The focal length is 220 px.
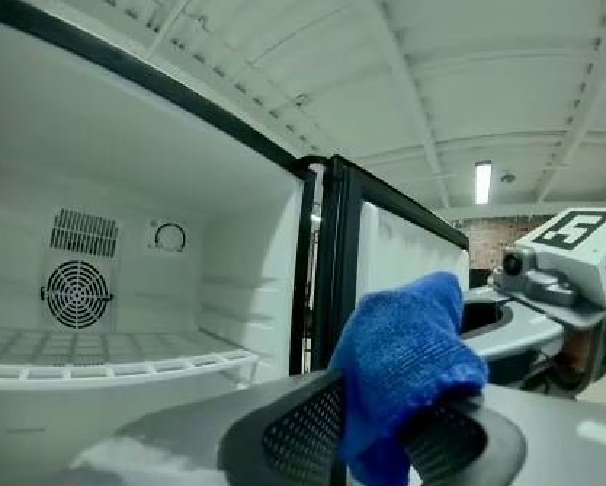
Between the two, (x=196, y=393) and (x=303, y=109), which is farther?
(x=303, y=109)

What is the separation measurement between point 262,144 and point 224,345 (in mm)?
237

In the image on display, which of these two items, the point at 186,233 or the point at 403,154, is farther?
the point at 403,154

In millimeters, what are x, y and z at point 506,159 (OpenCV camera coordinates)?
(2451, -1134, 1905)

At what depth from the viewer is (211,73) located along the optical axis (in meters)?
1.866

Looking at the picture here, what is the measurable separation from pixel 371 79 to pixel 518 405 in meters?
2.279

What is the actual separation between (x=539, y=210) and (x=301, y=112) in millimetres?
3767

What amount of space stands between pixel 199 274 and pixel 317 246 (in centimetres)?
22.9

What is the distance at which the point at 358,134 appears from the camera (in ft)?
8.092

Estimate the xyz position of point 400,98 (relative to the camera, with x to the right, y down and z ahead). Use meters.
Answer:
(0.850, -1.420, 1.762)

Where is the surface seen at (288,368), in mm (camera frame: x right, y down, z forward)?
(-20, 128, 210)

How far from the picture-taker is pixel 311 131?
102.71 inches

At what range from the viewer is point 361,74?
1.645 metres

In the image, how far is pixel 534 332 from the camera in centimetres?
7.0

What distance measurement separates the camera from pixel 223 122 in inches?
6.97

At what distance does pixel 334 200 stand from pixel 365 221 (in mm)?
40

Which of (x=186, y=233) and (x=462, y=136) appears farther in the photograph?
(x=462, y=136)

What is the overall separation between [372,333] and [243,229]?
0.760 feet

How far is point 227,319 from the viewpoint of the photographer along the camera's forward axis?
28.1cm

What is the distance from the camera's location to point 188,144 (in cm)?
18.4

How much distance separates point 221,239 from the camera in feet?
1.060

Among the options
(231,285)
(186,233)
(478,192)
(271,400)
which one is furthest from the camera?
(478,192)

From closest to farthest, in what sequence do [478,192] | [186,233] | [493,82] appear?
[186,233] < [493,82] < [478,192]
